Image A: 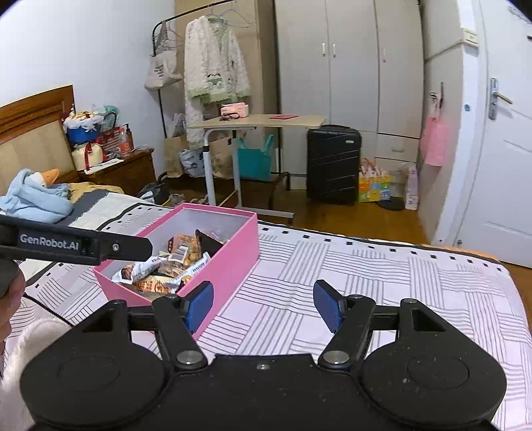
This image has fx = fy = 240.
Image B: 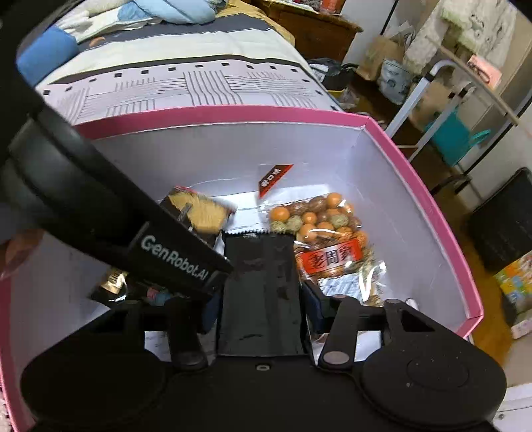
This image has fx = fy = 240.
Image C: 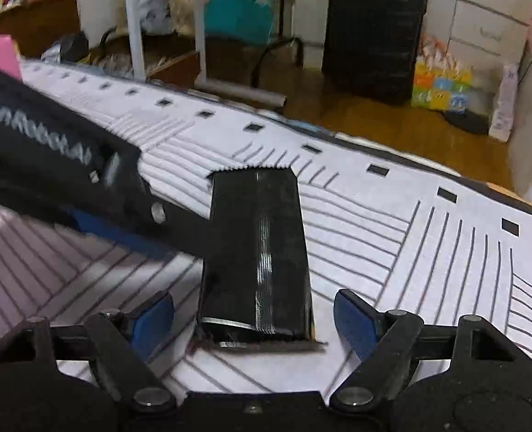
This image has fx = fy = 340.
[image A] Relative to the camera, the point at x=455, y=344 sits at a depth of 49 mm.
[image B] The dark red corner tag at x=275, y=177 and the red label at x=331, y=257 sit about 93 mm from each other.
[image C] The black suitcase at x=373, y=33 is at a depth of 1110 mm.
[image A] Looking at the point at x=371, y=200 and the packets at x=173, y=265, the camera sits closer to the packets at x=173, y=265.
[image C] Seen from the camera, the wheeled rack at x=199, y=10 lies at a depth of 1051 mm.
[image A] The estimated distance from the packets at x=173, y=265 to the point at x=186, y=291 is 100 mm.
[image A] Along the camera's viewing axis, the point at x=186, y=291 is 330 mm out.
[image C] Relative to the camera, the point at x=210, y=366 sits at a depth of 138 mm.
